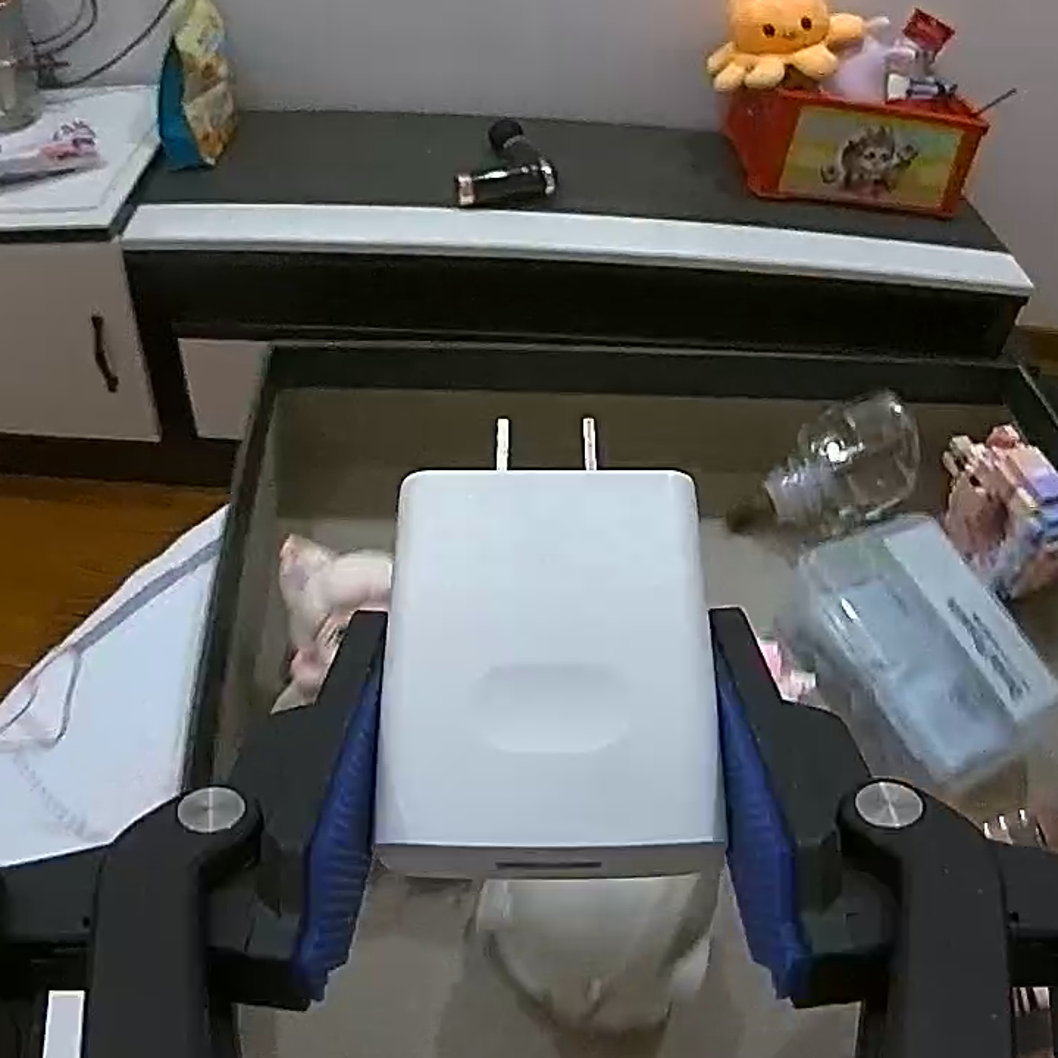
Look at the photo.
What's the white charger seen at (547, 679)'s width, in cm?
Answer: 3.9 centimeters
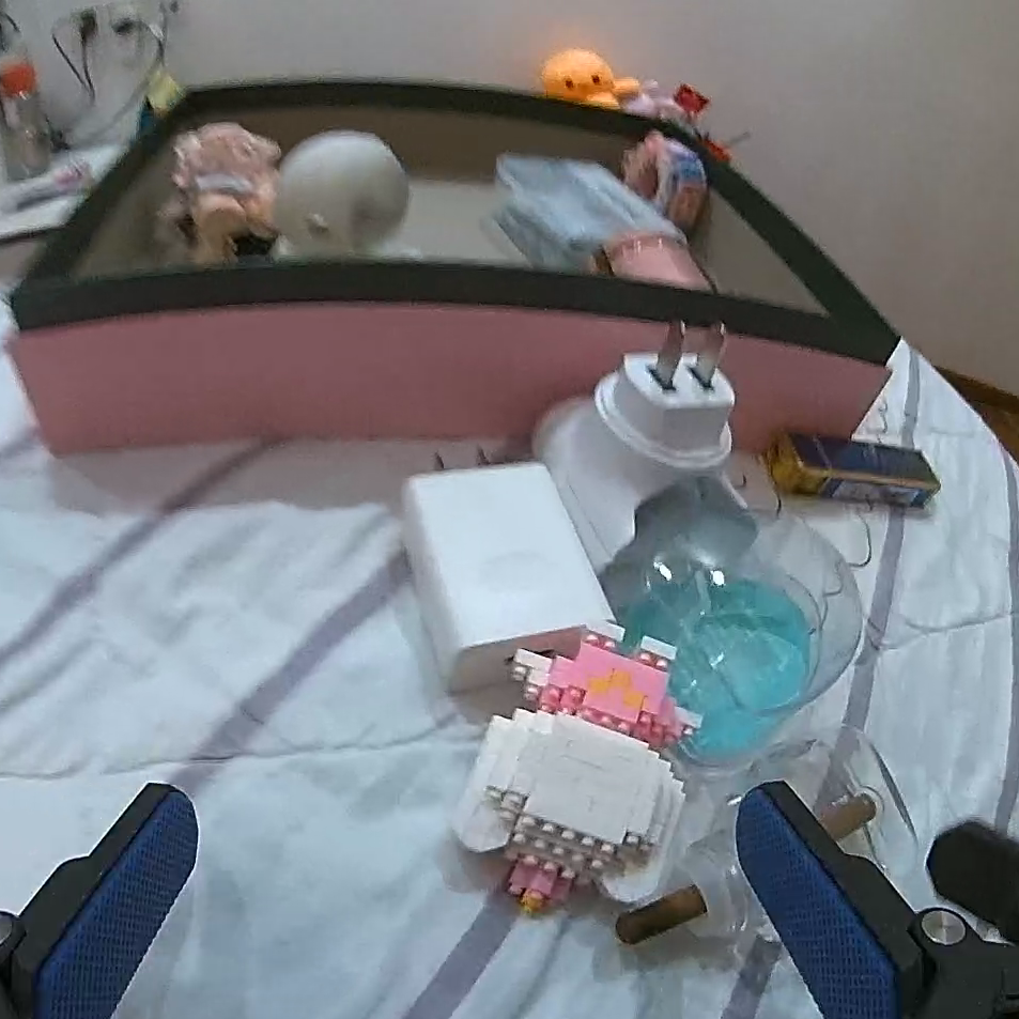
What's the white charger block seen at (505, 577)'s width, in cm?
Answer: 4.1 centimeters
